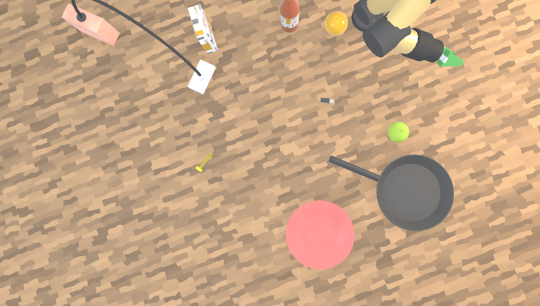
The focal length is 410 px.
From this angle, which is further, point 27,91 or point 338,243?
point 27,91

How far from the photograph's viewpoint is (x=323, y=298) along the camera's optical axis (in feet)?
4.33

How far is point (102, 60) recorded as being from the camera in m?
1.42

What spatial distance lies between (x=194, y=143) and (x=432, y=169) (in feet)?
2.57

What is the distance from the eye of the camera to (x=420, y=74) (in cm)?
135.7

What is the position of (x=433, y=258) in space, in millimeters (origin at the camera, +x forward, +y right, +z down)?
(1312, 525, 337)

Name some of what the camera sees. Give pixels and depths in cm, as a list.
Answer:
- plate (319, 234): 133.1 cm
- box (202, 29): 123.6 cm
- pan (411, 190): 132.7 cm

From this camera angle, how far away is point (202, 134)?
1.38 metres

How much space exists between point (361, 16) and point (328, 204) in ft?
1.99

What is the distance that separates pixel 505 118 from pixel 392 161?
0.40 m

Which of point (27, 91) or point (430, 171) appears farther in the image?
point (27, 91)

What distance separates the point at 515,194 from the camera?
51.70 inches

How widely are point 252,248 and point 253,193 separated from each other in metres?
0.18

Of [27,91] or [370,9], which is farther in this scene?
[27,91]

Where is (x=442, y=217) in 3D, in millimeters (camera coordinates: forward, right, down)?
(1281, 540, 200)

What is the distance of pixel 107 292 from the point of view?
1.36 meters

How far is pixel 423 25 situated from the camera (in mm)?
1369

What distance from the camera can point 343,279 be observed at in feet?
4.33
